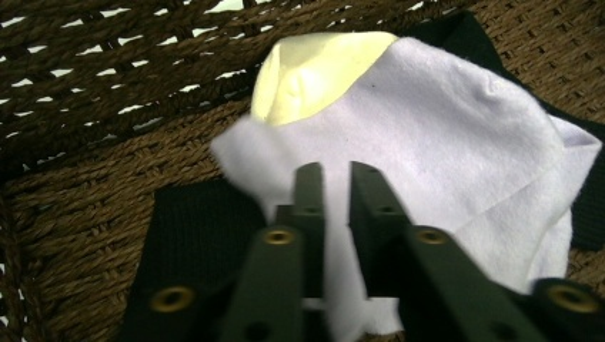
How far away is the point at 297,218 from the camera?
7.6 cm

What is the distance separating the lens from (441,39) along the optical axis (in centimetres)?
14.6

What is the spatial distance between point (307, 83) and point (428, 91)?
6.1 centimetres

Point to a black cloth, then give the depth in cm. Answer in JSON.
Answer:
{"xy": [193, 235], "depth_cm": 14.4}

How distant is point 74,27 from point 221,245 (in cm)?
10.0

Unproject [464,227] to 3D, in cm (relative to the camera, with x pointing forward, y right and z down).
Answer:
(11.9, 6.2, 2.2)

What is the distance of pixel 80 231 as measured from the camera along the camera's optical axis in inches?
5.83

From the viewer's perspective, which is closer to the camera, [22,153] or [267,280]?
[267,280]

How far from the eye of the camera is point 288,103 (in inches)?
6.23

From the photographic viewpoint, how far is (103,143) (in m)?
0.161

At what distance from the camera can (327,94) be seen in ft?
0.524

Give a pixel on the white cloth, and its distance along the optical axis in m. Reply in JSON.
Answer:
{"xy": [443, 156], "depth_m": 0.122}

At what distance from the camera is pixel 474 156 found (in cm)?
11.4

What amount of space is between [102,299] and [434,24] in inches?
8.16

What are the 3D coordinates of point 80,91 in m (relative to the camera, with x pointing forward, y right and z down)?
(0.130, -0.094, -0.034)

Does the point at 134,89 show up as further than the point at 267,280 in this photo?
Yes

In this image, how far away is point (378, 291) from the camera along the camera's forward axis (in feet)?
0.261

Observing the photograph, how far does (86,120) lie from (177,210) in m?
0.064

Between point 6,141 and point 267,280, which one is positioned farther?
point 6,141
